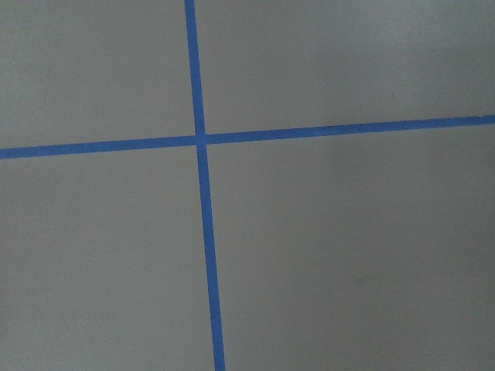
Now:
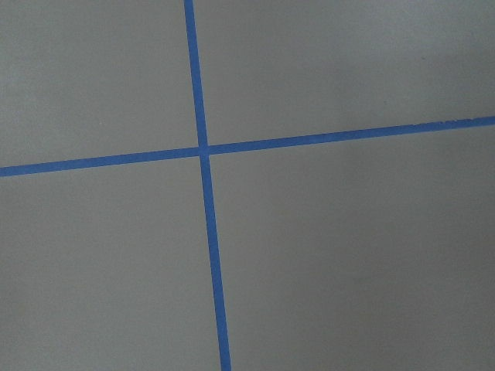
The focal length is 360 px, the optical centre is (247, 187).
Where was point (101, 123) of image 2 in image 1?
[90, 106]
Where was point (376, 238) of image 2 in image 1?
[379, 237]
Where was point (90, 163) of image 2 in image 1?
[77, 149]
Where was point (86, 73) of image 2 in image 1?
[74, 51]
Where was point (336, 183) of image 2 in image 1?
[340, 179]
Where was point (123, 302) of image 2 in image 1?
[111, 299]
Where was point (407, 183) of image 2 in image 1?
[413, 181]
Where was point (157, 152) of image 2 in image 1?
[150, 140]
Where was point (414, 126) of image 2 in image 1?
[422, 121]
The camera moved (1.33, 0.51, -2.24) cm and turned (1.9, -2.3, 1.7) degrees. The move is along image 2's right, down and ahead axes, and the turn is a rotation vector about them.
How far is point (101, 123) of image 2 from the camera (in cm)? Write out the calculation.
Match in image 1: (90, 106)
Lens distortion: small
Corrected for the turn = (90, 106) rotated by (-1.9, 2.3, -1.7) degrees = (106, 124)
Parallax in x = 106 - 101 = 5 px, too small to triangulate
Depth ~ 38.2 cm
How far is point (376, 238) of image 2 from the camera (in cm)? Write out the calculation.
Match in image 1: (379, 237)
Lens distortion: small
Corrected for the turn = (379, 237) rotated by (-1.9, 2.3, -1.7) degrees = (398, 246)
Parallax in x = 398 - 376 = 22 px
Pixels from centre = 398 - 247 = 151 px
Depth = (focal length * move right - pixels from centre * move ahead) / parallax = (360 * 1.33 - 151 * (-2.24)) / 22 = (478.8 - (-338.24)) / 22 = 817.04 / 22 = 37.1 cm
